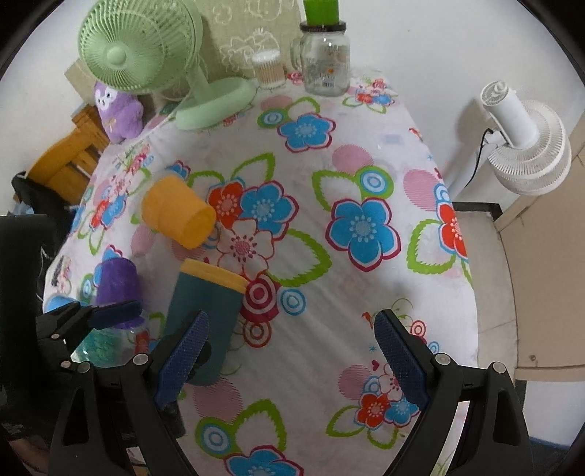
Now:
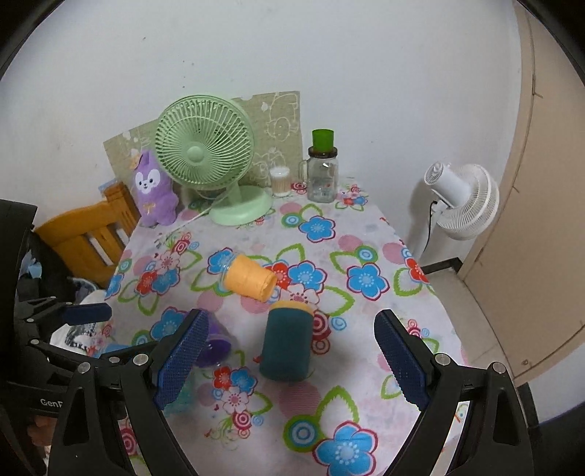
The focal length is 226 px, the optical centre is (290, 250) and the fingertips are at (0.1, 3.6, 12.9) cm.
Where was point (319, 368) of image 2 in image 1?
[248, 368]
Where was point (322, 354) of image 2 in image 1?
[256, 347]
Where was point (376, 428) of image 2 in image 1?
[305, 465]
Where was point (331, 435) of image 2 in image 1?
[247, 453]
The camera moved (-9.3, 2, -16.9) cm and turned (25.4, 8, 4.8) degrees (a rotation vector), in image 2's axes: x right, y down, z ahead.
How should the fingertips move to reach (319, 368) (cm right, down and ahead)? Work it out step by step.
Same point in image 1: (248, 368)
Lens distortion: large, but it mostly cancels out here
Without the rotation = (248, 368) rotated by (-25.4, -8, -4.8) degrees = (205, 569)
Disparity in y = 569 − 368 = 201 px
Pixels from centre = 569 − 250 = 319 px
Depth = (focal length × move down − pixels from centre × move ahead) ÷ disparity = (226 × 2 − 319 × (-16.9)) ÷ 201 = (452 − (-5391.1)) ÷ 201 = 5843.1 ÷ 201 = 29.1 cm
Right of the camera ≈ 4.2 cm
Down from the camera ≈ 17.0 cm
Offset = (right, down, depth) − fingertips = (4.2, 17.0, 29.1) − (0.1, 3.6, 12.9) = (4.1, 13.4, 16.2) cm
Between the fingers? no
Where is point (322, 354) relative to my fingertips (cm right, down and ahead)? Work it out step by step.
Same point in image 1: (256, 347)
Lens distortion: small
Without the rotation = (256, 347) rotated by (-25.4, -8, -4.8) degrees = (219, 521)
Disparity in y = 521 − 354 = 167 px
Pixels from centre = 521 − 250 = 271 px
Depth = (focal length × move down − pixels from centre × move ahead) ÷ disparity = (226 × 2 − 271 × (-16.9)) ÷ 167 = (452 − (-4579.9)) ÷ 167 = 5031.9 ÷ 167 = 30.1 cm
Right of the camera ≈ 4.6 cm
Down from the camera ≈ 15.1 cm
Offset = (right, down, depth) − fingertips = (4.6, 15.1, 30.1) − (0.1, 3.6, 12.9) = (4.5, 11.5, 17.2) cm
Between the fingers? no
